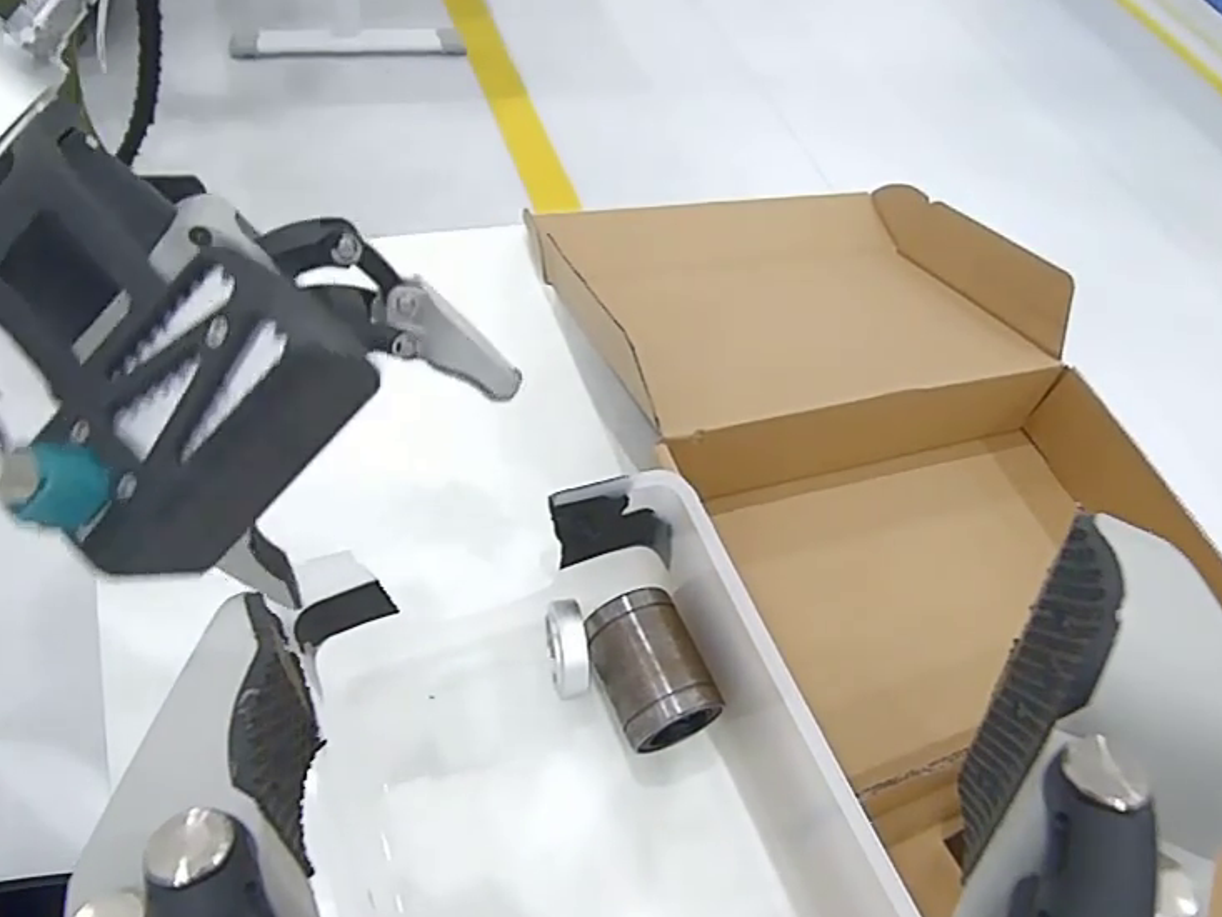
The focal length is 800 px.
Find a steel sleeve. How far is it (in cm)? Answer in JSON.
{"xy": [659, 677], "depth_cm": 39.1}
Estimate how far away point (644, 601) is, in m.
0.409
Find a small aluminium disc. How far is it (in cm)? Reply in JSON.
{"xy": [569, 649], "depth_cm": 39.5}
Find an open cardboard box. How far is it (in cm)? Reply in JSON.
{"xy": [934, 537], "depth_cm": 53.1}
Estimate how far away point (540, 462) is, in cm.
50.6
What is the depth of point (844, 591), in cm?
49.6
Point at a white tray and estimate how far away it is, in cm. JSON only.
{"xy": [814, 817], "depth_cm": 35.7}
